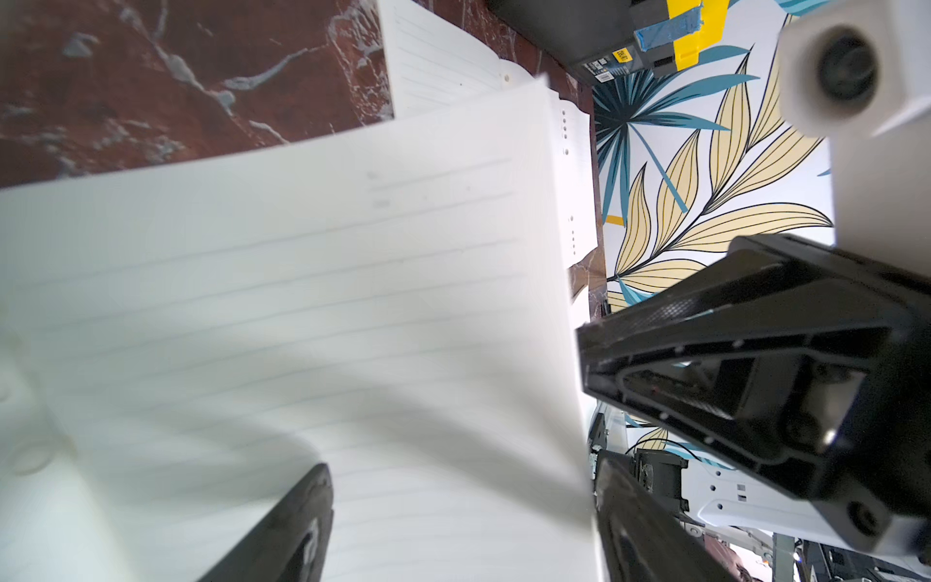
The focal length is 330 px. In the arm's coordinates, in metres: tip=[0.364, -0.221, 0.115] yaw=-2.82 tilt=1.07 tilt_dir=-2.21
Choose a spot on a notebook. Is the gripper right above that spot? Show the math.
Notebook: at (444, 69)
Spot straight below the gripper: (290, 415)
Error right in the image: about 0.101 m
Error up in the image: about 0.208 m
Image right, in the arm's axes = (cos(yaw), sin(yaw)) = (cos(-2.82), sin(-2.82)) = (-0.949, -0.316)
Image up, in the arm's axes = (-sin(yaw), cos(yaw)) = (0.316, -0.949)
Move = error right * image right + error up * image up = 0.101 * (-0.949, -0.316) + 0.208 * (0.316, -0.949) = (-0.030, -0.229) m
Goal = tip + move = (0.364, -0.221) + (-0.030, -0.229) = (0.334, -0.450) m
Length of the move = sqrt((-0.030)^2 + (-0.229)^2) = 0.231 m
Lined up (within 0.02 m)? 0.231 >= 0.02, so no
